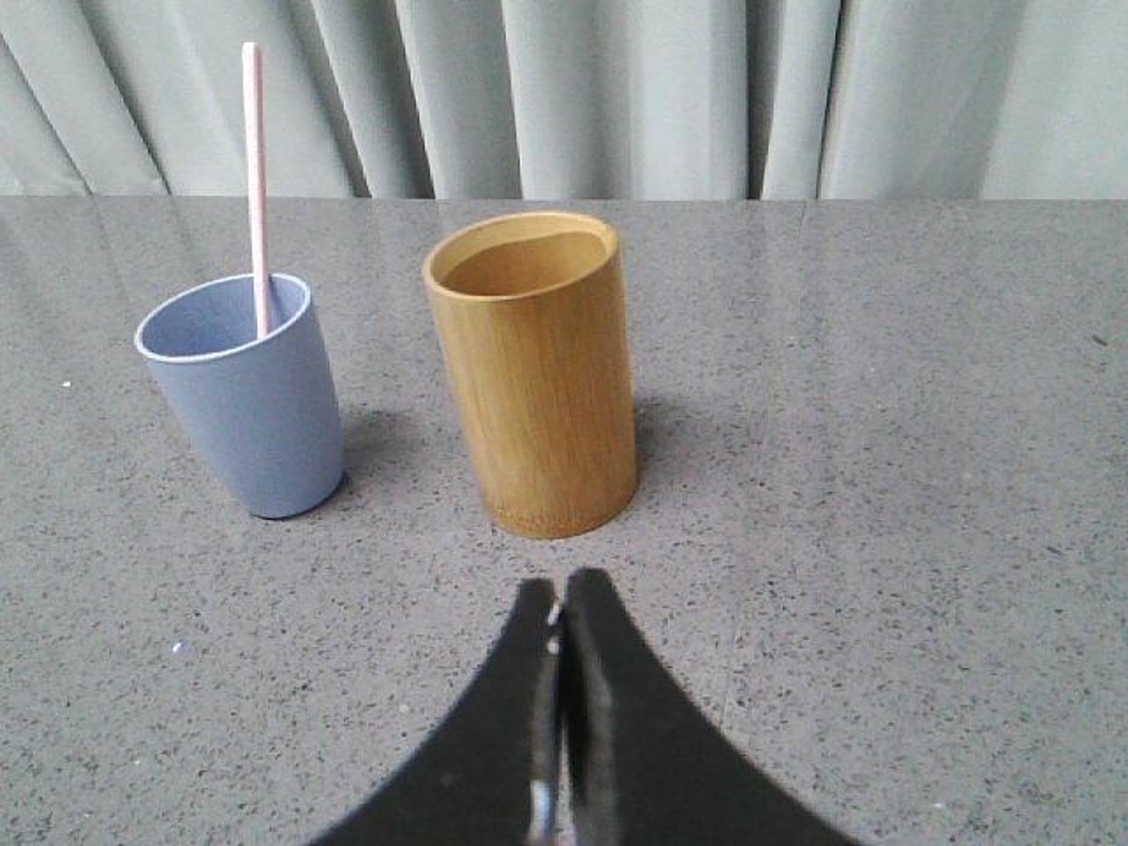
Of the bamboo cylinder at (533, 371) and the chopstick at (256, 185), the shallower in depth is the bamboo cylinder.
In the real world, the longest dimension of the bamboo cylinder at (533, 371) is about 14.8 centimetres.
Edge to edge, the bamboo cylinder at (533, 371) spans 7.7 centimetres.
